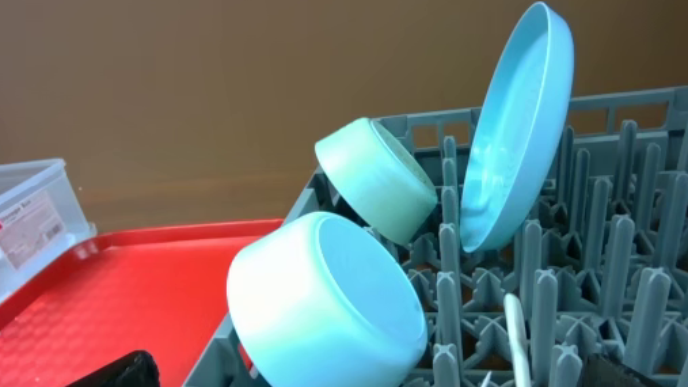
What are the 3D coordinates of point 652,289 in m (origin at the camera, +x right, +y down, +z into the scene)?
(0.155, 0.048, 0.210)

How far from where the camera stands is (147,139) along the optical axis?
0.70 m

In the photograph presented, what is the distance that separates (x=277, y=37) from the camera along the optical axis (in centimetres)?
58.7

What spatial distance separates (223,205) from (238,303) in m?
0.41

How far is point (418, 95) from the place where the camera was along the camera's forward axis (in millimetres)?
582

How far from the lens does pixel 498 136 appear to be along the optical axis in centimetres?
39.8

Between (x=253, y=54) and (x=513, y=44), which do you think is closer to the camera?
(x=513, y=44)

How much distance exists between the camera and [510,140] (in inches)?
14.83

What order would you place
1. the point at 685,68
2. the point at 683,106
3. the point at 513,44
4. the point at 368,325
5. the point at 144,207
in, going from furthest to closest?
the point at 144,207
the point at 685,68
the point at 683,106
the point at 513,44
the point at 368,325

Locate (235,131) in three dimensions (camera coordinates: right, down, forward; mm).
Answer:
(-158, -91, 661)

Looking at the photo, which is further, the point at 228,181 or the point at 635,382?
the point at 228,181

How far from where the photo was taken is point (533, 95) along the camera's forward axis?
1.138 feet

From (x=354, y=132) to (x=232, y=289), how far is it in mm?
178

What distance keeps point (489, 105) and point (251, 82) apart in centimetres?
34.7

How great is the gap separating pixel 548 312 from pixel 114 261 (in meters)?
0.47

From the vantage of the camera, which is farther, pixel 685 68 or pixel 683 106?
pixel 685 68

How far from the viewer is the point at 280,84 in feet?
2.02

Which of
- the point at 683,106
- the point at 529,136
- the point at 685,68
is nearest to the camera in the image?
the point at 529,136

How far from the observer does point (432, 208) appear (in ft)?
1.18

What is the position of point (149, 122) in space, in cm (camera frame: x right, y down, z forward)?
(-29.1, -10.6, 68.4)

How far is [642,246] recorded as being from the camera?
0.34 metres

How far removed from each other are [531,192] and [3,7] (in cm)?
74.9

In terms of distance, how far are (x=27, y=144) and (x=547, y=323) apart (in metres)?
0.83
